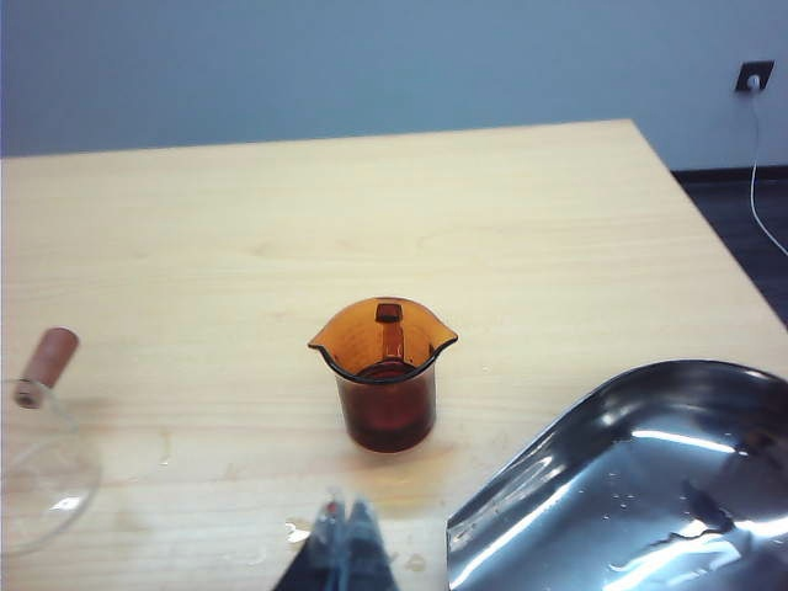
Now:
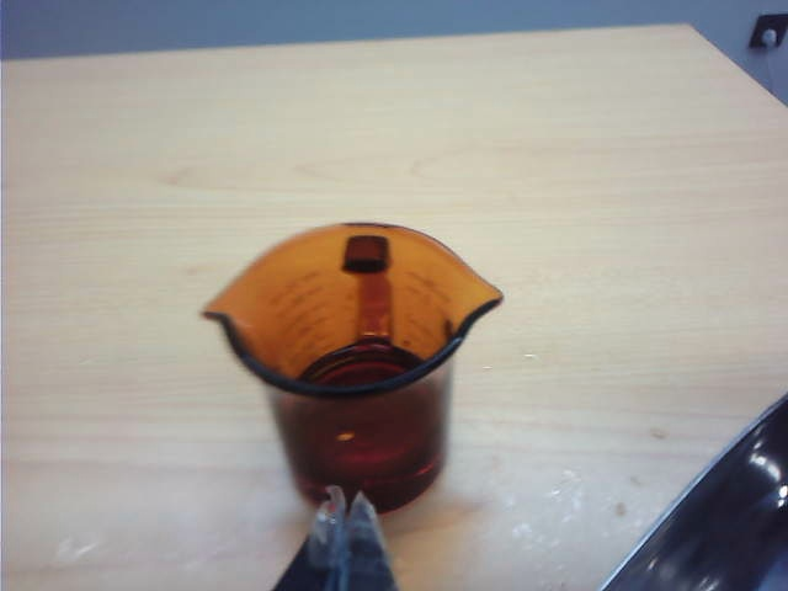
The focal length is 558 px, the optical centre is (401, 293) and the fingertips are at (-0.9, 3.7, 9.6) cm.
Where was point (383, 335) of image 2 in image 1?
[398, 356]
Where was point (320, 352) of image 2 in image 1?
[364, 365]
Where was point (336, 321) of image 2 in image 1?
[372, 348]
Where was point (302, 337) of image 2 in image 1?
[354, 357]
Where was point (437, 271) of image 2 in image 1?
[425, 322]
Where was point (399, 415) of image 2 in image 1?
[405, 396]
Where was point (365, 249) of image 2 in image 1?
[388, 310]
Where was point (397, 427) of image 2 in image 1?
[404, 402]
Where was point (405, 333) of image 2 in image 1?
[410, 355]
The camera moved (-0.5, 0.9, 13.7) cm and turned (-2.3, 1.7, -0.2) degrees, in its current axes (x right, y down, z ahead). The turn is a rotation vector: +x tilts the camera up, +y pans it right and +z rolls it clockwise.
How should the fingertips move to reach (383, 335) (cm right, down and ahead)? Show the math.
Match in image 1: (398, 356)
Lens distortion: small
Corrected for the turn = (398, 356) rotated by (2.3, -1.7, 0.2) degrees = (381, 333)
Disparity in x = 381 − 383 = -2 px, too small to triangulate
Estimated depth ≈ 17.4 cm
Right of the camera = (x − centre x) × depth / focal length = (383 − 401) × 17.4 / 558 = -0.6 cm
Down from the camera = (y − centre y) × depth / focal length = (335 − 293) × 17.4 / 558 = 1.3 cm
Offset = (right, down, depth) − fingertips = (-0.6, 1.3, 17.4) − (-0.9, 3.7, 9.6) = (0.3, -2.4, 7.8) cm
Would closing now pinch that exact spot? no
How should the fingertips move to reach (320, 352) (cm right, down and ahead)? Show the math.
Match in image 1: (364, 365)
Lens distortion: small
Corrected for the turn = (364, 365) rotated by (2.3, -1.7, 0.2) degrees = (347, 342)
Disparity in x = 347 − 320 = 27 px
Pixels from centre = 347 − 401 = -54 px
Depth = (focal length × move right − pixels from centre × move ahead) / disparity = (558 × (-0.5) − (-54) × 13.7) / 27 = (-279 − (-739.8)) / 27 = 460.8 / 27 = 17.1 cm
Right of the camera = (x − centre x) × depth / focal length = (320 − 401) × 17.1 / 558 = -2.5 cm
Down from the camera = (y − centre y) × depth / focal length = (352 − 293) × 17.1 / 558 = 1.8 cm
Offset = (right, down, depth) − fingertips = (-2.5, 1.8, 17.1) − (-0.9, 3.7, 9.6) = (-1.6, -1.9, 7.5) cm
Would closing now pinch that exact spot? no
